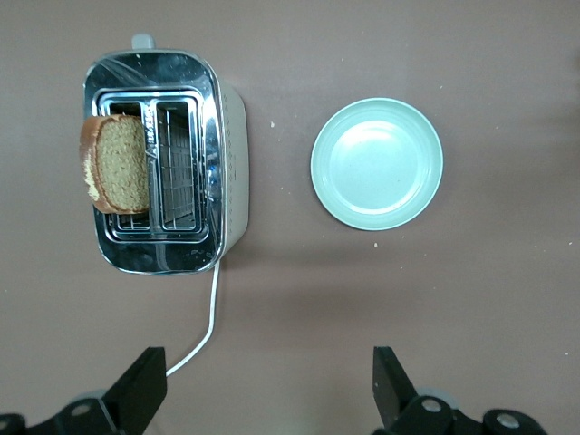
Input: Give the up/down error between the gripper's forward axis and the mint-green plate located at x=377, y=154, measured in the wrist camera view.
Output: up by 13.2 cm
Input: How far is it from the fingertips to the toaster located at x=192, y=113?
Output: 28.9 cm
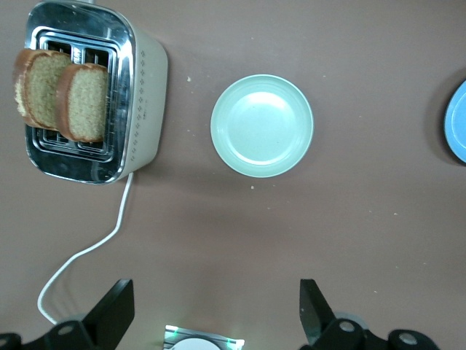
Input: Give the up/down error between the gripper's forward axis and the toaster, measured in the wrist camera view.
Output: up by 23.9 cm
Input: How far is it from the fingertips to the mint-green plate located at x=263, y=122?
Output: 43.9 cm
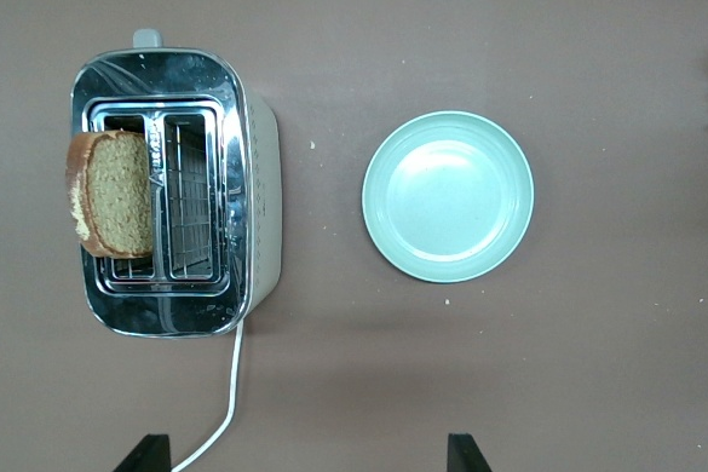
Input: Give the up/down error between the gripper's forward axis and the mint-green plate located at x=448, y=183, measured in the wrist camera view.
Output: up by 12.6 cm
